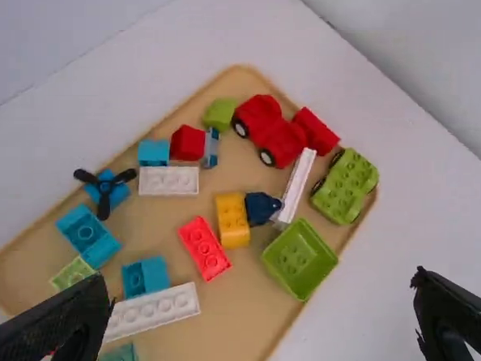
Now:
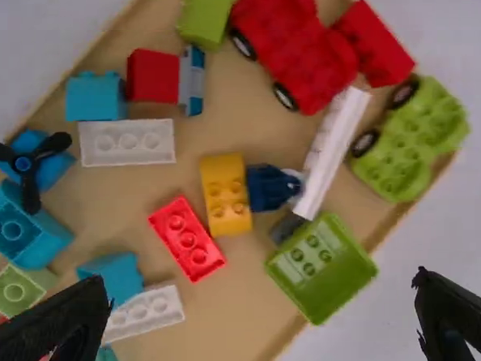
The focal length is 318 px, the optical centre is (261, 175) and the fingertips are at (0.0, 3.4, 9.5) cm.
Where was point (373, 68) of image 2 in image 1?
[316, 142]
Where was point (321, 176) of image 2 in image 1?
[292, 199]
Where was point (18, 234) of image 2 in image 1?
[89, 235]
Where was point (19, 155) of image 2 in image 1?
[103, 181]
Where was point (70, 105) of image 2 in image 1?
[141, 151]
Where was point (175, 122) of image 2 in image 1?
[200, 170]
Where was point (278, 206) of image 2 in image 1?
[267, 221]
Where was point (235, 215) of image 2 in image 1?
[240, 226]
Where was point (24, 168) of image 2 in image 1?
[105, 189]
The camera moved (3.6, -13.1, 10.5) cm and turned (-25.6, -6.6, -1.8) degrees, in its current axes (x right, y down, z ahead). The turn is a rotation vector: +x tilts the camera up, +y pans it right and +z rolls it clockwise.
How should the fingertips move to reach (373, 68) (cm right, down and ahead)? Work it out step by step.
In image 1: (316, 142)
Lens distortion: small
With the camera's turn undone = (316, 142) rotated by (25.6, 6.6, 1.8) degrees = (372, -21)
Disparity in y = -21 − 68 = -89 px
Pixels from centre = -21 − 175 = -196 px
Depth = (focal length × move down − pixels from centre × move ahead) ÷ disparity = (318 × (-13.1) − (-196) × 10.5) ÷ (-89) = (-4165.8 − (-2058)) ÷ (-89) = -2107.8 ÷ (-89) = 23.7 cm
Right of the camera ≈ 8.5 cm
Down from the camera ≈ -8.1 cm
Offset = (right, down, depth) − fingertips = (8.5, -8.1, 23.7) − (0.0, 3.4, 9.5) = (8.5, -11.5, 14.2) cm
Between the fingers? no
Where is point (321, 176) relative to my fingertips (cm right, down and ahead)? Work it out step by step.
In image 1: (292, 199)
Lens distortion: small
With the camera's turn undone = (292, 199) rotated by (25.6, 6.6, 1.8) degrees = (335, 52)
Disparity in y = 52 − 176 = -124 px
Pixels from centre = 52 − 175 = -123 px
Depth = (focal length × move down − pixels from centre × move ahead) ÷ disparity = (318 × (-13.1) − (-123) × 10.5) ÷ (-124) = (-4165.8 − (-1291.5)) ÷ (-124) = -2874.3 ÷ (-124) = 23.2 cm
Right of the camera = (x − centre x) × depth ÷ focal length = (321 − 261) × 23.2 ÷ 318 = 4.4 cm
Down from the camera = (y − centre y) × depth ÷ focal length = (176 − 175) × 23.2 ÷ 318 = 0.1 cm
Offset = (right, down, depth) − fingertips = (4.4, 0.1, 23.2) − (0.0, 3.4, 9.5) = (4.4, -3.3, 13.7) cm
Between the fingers? no
